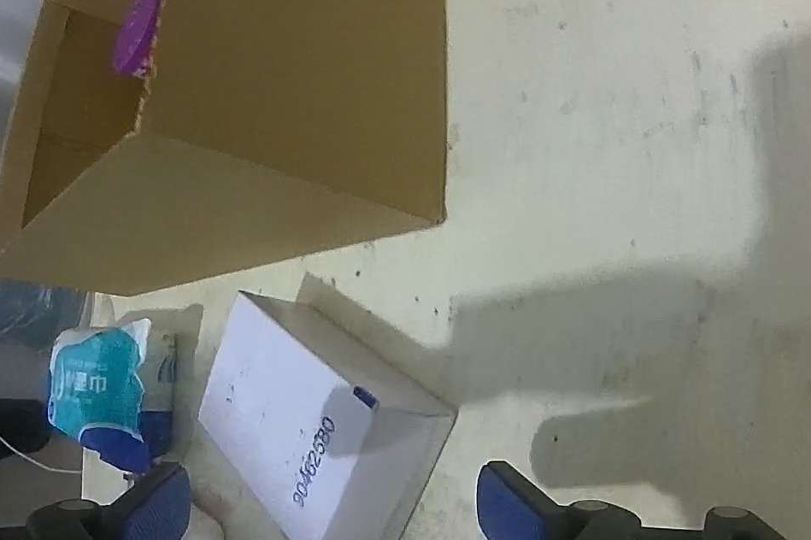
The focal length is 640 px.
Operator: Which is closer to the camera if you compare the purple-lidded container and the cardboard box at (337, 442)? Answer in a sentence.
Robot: It's the cardboard box.
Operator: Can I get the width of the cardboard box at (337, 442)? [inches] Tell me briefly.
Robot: Probably around 2.7 inches.
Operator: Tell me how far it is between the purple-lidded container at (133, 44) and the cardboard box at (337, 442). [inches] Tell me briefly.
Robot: Just about 11.8 inches.
